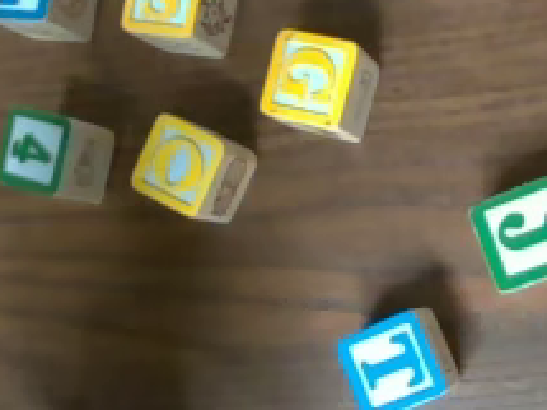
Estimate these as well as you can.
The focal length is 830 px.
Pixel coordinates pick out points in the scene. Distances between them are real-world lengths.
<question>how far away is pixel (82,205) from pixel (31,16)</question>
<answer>3.0 inches</answer>
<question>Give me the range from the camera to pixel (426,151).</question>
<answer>11.9 inches</answer>
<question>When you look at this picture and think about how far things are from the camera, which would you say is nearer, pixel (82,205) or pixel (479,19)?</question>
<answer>pixel (479,19)</answer>
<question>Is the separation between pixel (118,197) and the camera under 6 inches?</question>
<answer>nope</answer>
